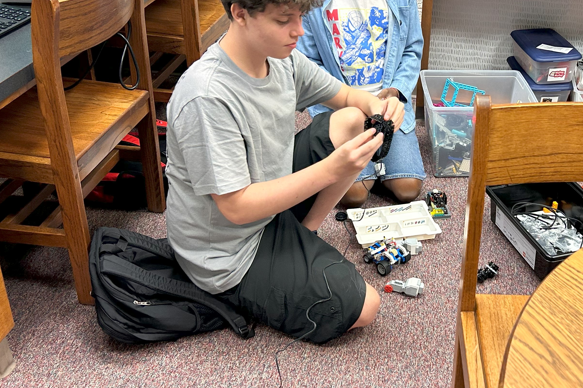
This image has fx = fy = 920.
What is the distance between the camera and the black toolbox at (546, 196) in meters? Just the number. 2.79
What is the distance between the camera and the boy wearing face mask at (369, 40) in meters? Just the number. 2.87
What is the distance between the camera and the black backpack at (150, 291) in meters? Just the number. 2.25
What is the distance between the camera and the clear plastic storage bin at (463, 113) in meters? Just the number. 2.98
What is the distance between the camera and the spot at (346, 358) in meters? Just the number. 2.28
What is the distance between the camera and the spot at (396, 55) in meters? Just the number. 2.91
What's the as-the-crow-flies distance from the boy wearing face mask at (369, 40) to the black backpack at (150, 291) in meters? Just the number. 1.05
